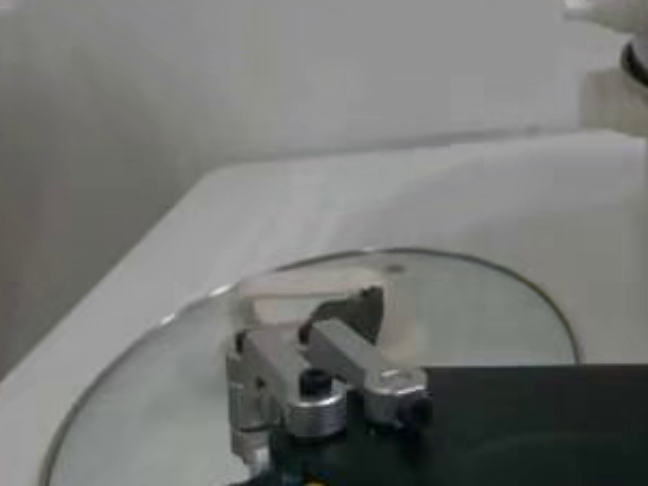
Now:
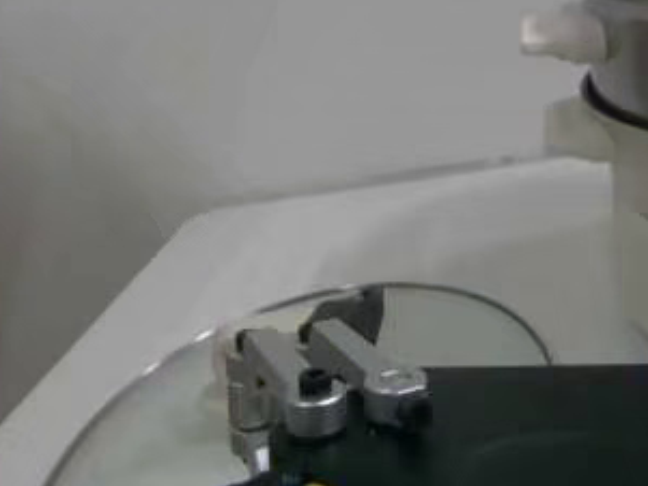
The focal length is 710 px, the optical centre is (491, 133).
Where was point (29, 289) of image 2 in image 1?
[48, 233]
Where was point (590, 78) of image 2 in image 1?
[631, 48]
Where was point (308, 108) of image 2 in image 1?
[334, 67]
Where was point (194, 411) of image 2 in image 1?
[211, 362]
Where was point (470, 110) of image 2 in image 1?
[498, 78]
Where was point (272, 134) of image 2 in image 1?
[296, 91]
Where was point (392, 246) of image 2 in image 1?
[414, 211]
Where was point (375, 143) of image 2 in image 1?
[400, 106]
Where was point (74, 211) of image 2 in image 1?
[95, 158]
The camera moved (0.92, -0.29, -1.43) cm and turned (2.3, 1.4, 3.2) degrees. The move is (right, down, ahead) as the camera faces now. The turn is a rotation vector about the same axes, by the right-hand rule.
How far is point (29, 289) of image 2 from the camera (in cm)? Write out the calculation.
In image 1: (48, 233)
Lens distortion: small
Without the rotation = (48, 233) rotated by (-2.3, -1.4, -3.2) degrees = (27, 290)
Parallax in x = 27 - 29 = -2 px, too small to triangulate
Depth ≈ 79.4 cm
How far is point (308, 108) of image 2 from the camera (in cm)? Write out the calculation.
In image 1: (334, 67)
Lens distortion: small
Without the rotation = (334, 67) rotated by (-2.3, -1.4, -3.2) degrees = (313, 105)
Parallax in x = 313 - 308 = 5 px, too small to triangulate
Depth ≈ 73.2 cm
